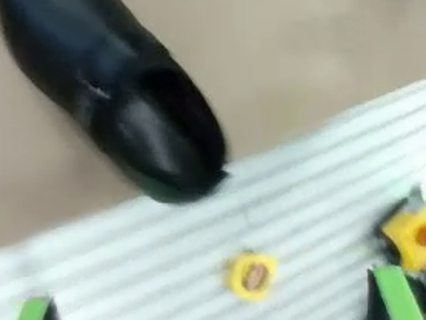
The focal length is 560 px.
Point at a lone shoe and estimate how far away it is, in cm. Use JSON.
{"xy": [105, 84], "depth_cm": 37.5}
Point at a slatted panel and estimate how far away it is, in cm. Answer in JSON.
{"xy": [174, 299], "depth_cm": 65.2}
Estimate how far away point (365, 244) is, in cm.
78.1
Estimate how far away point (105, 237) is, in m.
0.611
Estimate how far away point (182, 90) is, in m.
0.391
